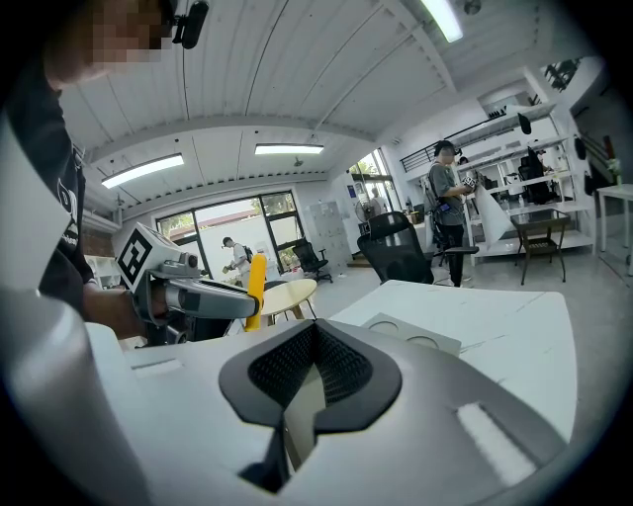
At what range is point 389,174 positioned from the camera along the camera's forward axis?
6.024 meters

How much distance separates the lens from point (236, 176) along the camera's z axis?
293.1 cm

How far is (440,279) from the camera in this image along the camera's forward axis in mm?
1743

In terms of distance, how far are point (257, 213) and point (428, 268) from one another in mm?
3694

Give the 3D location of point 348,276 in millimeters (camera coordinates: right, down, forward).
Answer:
(692, 644, 3300)

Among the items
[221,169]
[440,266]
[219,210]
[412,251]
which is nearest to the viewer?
[412,251]

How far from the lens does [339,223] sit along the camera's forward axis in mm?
3921

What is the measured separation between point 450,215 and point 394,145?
25.406ft

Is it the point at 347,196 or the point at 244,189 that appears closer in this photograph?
the point at 244,189

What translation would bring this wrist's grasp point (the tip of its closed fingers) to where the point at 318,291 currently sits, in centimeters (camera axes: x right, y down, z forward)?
(2.7, 82.2, 283.6)

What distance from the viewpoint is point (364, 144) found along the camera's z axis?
296.8 cm

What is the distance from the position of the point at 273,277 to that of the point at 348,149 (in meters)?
3.526

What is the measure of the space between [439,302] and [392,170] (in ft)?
24.010

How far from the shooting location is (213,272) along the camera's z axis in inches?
117.25

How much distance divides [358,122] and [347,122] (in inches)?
9.11

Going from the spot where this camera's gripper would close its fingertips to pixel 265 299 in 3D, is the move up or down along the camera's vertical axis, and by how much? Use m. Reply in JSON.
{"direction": "down", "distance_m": 0.360}

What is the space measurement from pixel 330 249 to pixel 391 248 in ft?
8.822

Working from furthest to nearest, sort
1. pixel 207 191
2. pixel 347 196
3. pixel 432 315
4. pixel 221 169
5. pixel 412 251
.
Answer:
1. pixel 347 196
2. pixel 207 191
3. pixel 221 169
4. pixel 412 251
5. pixel 432 315

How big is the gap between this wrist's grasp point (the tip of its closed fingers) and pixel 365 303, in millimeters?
539

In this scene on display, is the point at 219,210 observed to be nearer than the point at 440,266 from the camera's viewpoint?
No

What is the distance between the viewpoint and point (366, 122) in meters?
2.292

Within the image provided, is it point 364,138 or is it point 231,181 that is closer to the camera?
point 364,138

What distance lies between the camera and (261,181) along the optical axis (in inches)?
131.78

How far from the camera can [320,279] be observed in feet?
11.416

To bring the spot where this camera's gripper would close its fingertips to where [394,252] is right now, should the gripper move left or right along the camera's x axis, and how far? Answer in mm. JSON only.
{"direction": "right", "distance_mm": 574}

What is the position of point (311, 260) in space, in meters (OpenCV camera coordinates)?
(-0.166, 0.303, 3.552)

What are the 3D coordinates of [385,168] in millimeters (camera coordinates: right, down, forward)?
(3022, -3571, 5932)
